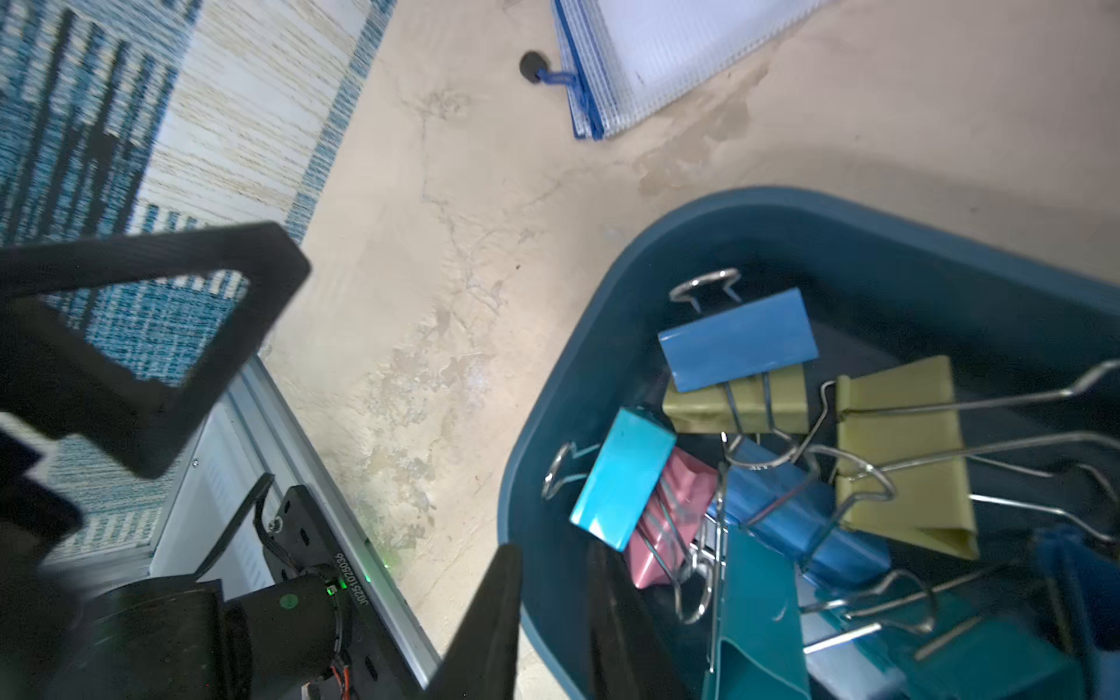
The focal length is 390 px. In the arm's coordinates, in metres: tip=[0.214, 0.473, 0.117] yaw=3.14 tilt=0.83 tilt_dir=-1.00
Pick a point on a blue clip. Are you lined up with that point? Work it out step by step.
Blue clip: pixel (756, 339)
Where the gripper would land if lowered vertically: (643, 521)
Offset right in the picture ≈ 0.044 m
Offset up in the picture ≈ 0.062 m
Picture right, in the arm's axes = (cos(yaw), sin(yaw)) = (cos(3.14), sin(3.14)) = (-1.000, 0.002)
Picture up, in the arm's axes = (-sin(yaw), cos(yaw)) = (-0.002, -1.000)
Move = offset right × picture right + offset up × picture up = 0.044 × (-1.000, 0.002) + 0.062 × (-0.002, -1.000) = (-0.044, -0.062) m
Target = tip + move = (0.214, 0.473) + (-0.044, -0.062) = (0.170, 0.411) m
Length of the move = √((-0.044)² + (-0.062)²) = 0.076 m
Lined up (within 0.02 m)? 0.076 ≥ 0.02, so no
